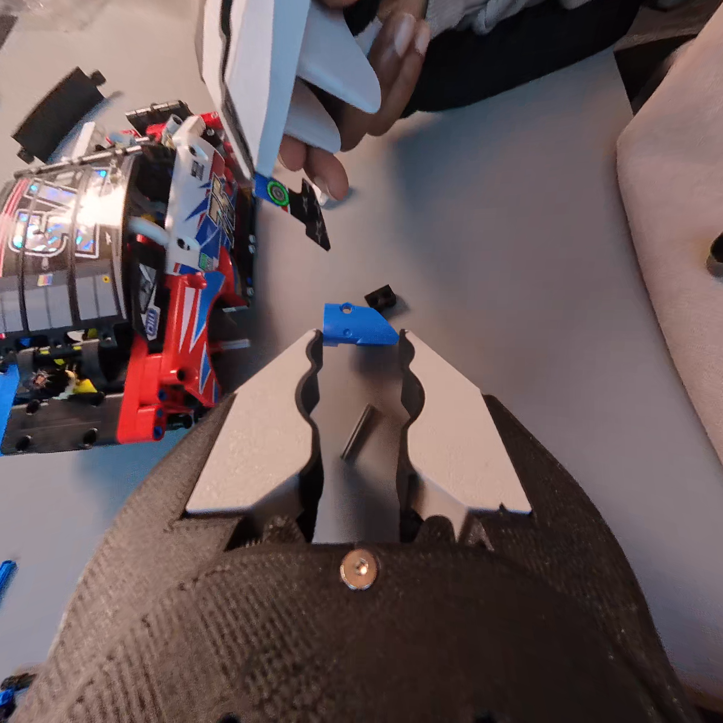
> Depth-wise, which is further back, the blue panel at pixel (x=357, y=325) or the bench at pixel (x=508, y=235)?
bench
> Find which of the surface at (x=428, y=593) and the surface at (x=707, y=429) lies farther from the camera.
surface at (x=707, y=429)
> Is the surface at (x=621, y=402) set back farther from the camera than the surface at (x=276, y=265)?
No.
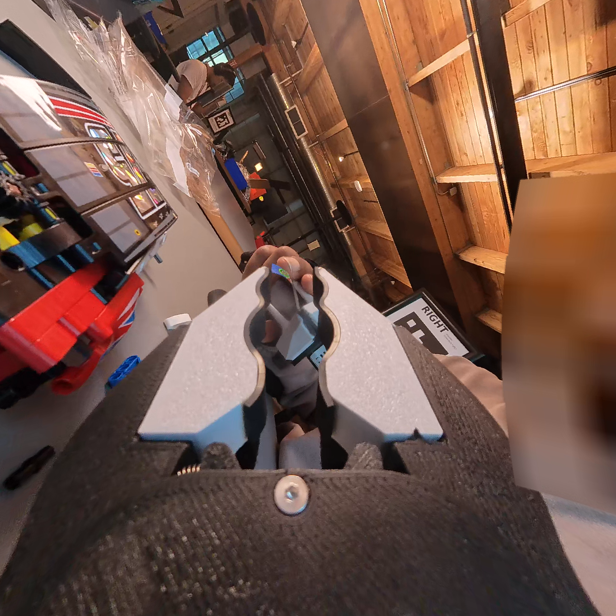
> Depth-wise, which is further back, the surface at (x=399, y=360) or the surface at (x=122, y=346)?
surface at (x=122, y=346)
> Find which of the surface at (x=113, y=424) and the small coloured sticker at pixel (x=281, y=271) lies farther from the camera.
small coloured sticker at pixel (x=281, y=271)
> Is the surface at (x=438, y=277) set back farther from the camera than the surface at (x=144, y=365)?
Yes.
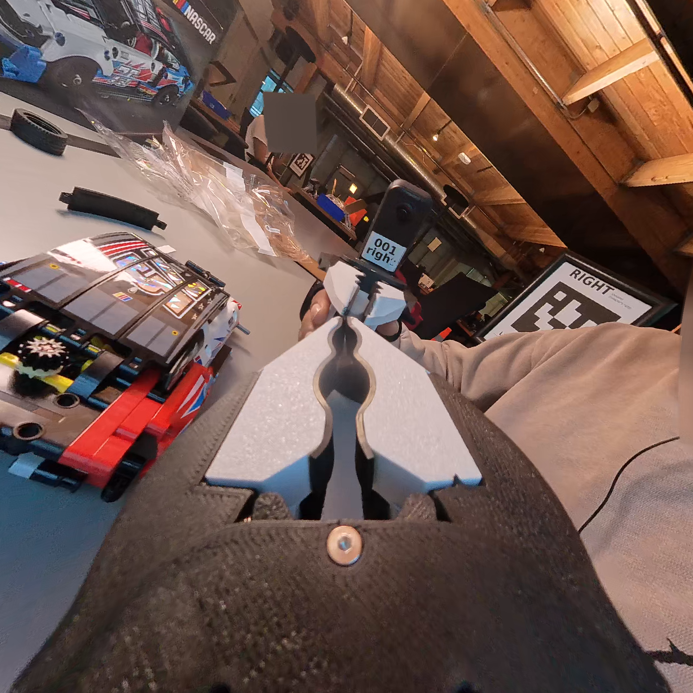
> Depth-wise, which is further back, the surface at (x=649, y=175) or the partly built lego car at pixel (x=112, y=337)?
surface at (x=649, y=175)
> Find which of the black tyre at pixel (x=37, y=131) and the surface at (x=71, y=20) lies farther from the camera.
surface at (x=71, y=20)
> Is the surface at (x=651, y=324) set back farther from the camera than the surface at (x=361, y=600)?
Yes.
